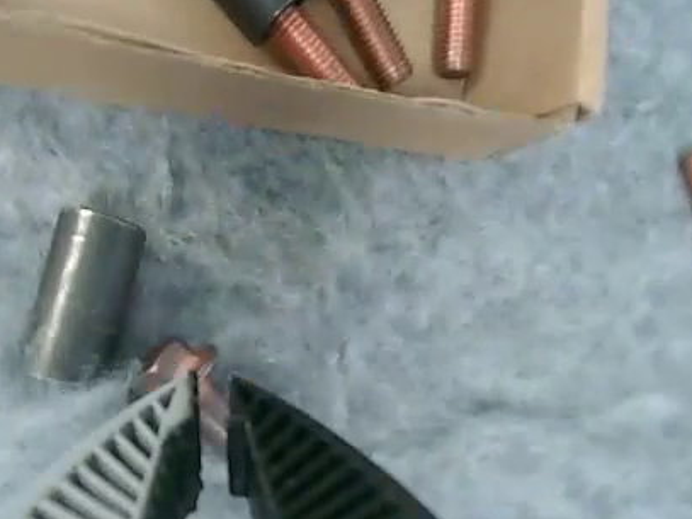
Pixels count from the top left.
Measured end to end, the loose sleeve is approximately 32 millimeters.
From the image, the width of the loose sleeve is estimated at 16 millimeters.
